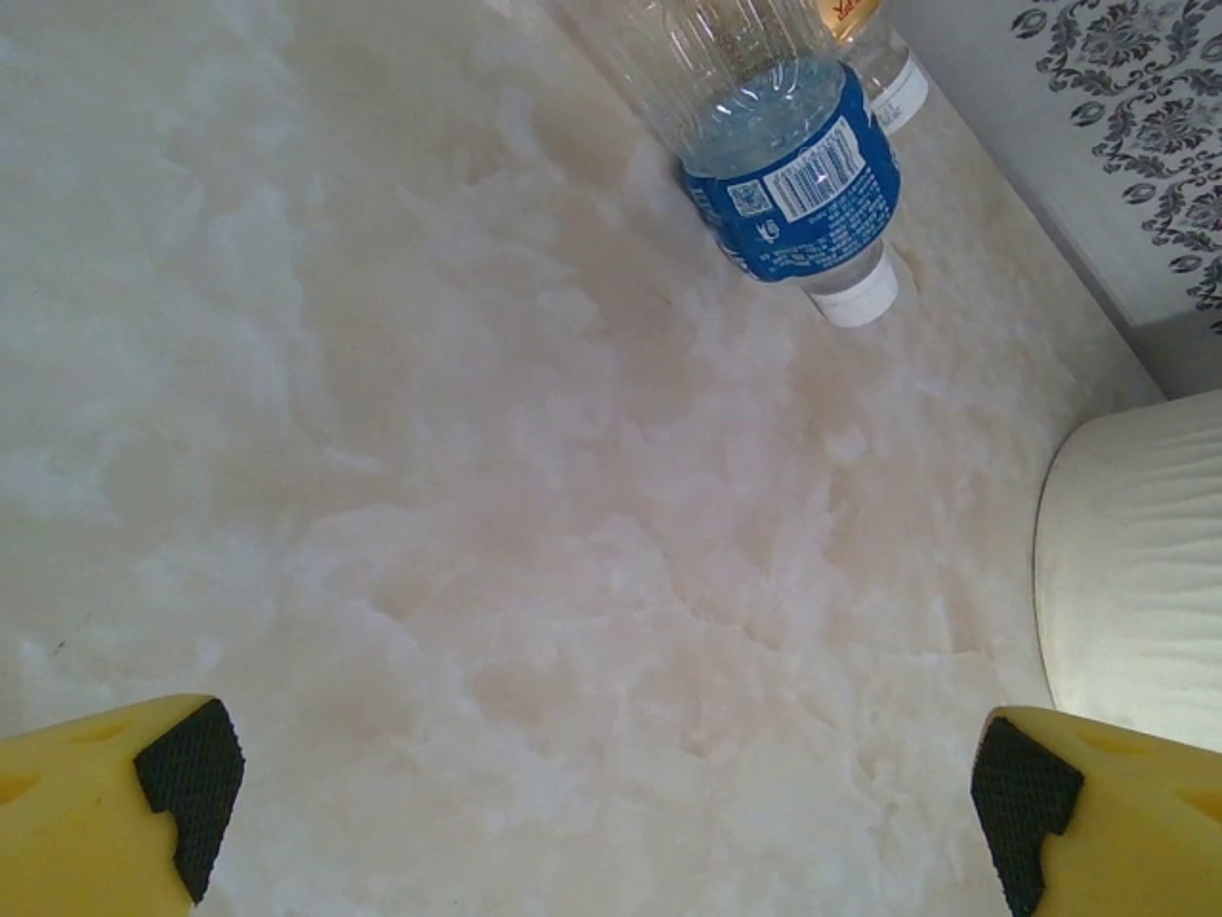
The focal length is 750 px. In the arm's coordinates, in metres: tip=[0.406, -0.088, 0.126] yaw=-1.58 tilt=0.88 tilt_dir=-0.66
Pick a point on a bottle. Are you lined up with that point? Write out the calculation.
Bottle: pixel (804, 128)
Going straight down, the gripper lands at: (336, 680)
Gap right in the picture ≈ 0.107 m
Gap up in the picture ≈ 0.160 m
Picture right, in the arm's axes = (cos(yaw), sin(yaw)) = (cos(-1.58), sin(-1.58)) = (-0.009, -1.000)
Picture up, in the arm's axes = (-sin(yaw), cos(yaw)) = (1.000, -0.009)
Move = gap right × picture right + gap up × picture up = 0.107 × (-0.009, -1.000) + 0.160 × (1.000, -0.009) = (0.159, -0.108) m
Target = tip + move = (0.406, -0.088) + (0.159, -0.108) = (0.565, -0.196) m
Distance to move = √(0.159² + (-0.108)²) = 0.192 m
Lined up (within 0.02 m)? 0.192 ≥ 0.02, so no
